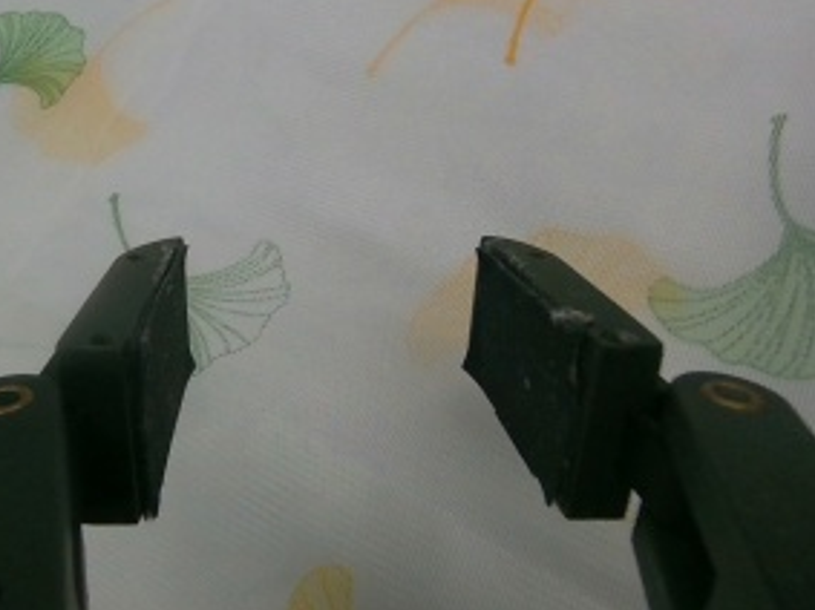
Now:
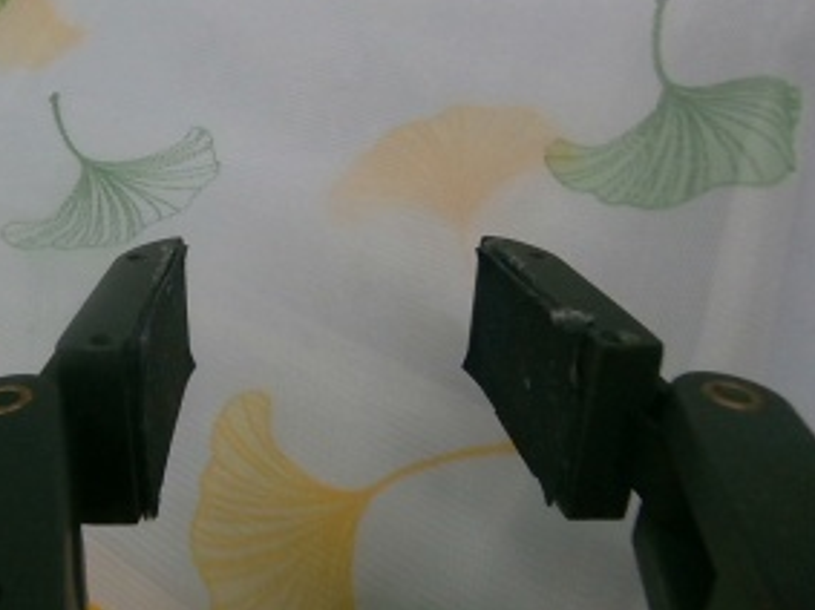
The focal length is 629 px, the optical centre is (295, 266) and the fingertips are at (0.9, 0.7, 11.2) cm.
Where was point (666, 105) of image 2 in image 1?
[790, 248]
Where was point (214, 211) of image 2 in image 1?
[284, 337]
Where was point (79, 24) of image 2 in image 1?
[140, 118]
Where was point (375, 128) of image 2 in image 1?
[457, 250]
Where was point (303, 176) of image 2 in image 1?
[380, 305]
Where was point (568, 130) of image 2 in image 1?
[675, 268]
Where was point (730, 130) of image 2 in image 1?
out of view
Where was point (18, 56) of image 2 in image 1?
[77, 150]
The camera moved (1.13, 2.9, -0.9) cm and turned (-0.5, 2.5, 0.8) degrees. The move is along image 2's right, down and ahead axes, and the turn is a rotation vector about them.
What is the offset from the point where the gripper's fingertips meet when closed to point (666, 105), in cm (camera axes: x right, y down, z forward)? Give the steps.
Same point in image 1: (790, 248)
Lens distortion: small
Without the rotation = (790, 248) rotated by (0.5, -2.5, -0.8) degrees = (747, 237)
Parallax in y = 237 − 105 = 132 px
Pixels from centre = 237 − 266 = -29 px
Depth = (focal length × move down − pixels from centre × move ahead) ÷ parallax = (629 × 2.9 − (-29) × (-0.9)) ÷ 132 = (1824.1 − 26.1) ÷ 132 = 1798 ÷ 132 = 13.6 cm
Right of the camera = (x − centre x) × depth ÷ focal length = (666 − 295) × 13.6 ÷ 629 = 8.0 cm
Down from the camera = (y − centre y) × depth ÷ focal length = (105 − 266) × 13.6 ÷ 629 = -3.5 cm
From the fingertips = (right, down, depth) − fingertips = (8.0, -3.5, 13.6) − (0.9, 0.7, 11.2) = (7.1, -4.2, 2.4) cm
Between the fingers? no
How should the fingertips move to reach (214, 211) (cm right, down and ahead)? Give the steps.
Same point in image 1: (284, 337)
Lens distortion: small
Without the rotation = (284, 337) rotated by (0.5, -2.5, -0.8) degrees = (257, 332)
Parallax in y = 332 − 211 = 121 px
Pixels from centre = 332 − 266 = 66 px
Depth = (focal length × move down − pixels from centre × move ahead) ÷ parallax = (629 × 2.9 − 66 × (-0.9)) ÷ 121 = (1824.1 − (-59.4)) ÷ 121 = 1883.5 ÷ 121 = 15.6 cm
Right of the camera = (x − centre x) × depth ÷ focal length = (214 − 295) × 15.6 ÷ 629 = -2.0 cm
Down from the camera = (y − centre y) × depth ÷ focal length = (211 − 266) × 15.6 ÷ 629 = -1.4 cm
From the fingertips = (right, down, depth) − fingertips = (-2.0, -1.4, 15.6) − (0.9, 0.7, 11.2) = (-2.9, -2.1, 4.4) cm
Between the fingers? no
